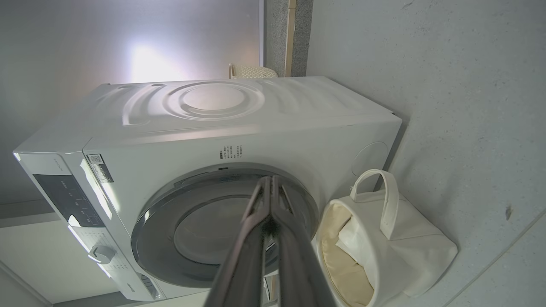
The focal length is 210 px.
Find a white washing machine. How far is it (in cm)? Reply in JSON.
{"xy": [146, 163], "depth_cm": 36.7}
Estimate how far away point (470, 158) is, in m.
0.377
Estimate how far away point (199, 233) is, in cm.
54.9
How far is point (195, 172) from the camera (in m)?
0.403
